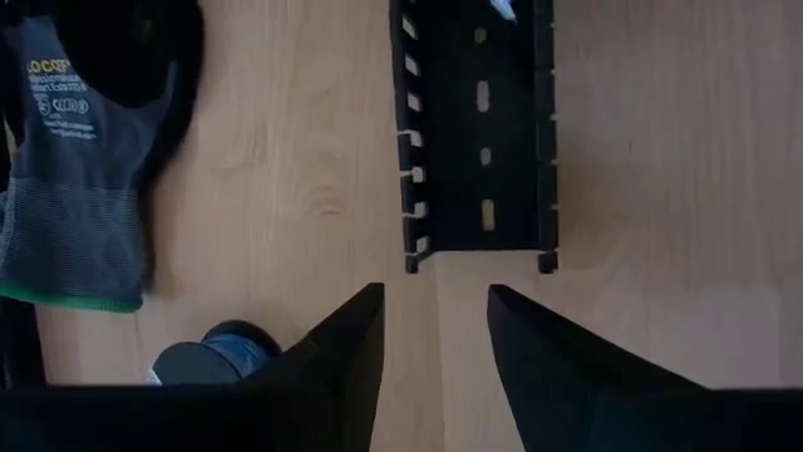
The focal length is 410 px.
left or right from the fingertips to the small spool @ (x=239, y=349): Left.
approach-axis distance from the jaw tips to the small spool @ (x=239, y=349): 82 mm.
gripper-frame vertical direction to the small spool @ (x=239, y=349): Down.
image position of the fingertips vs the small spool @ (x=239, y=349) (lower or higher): Higher.
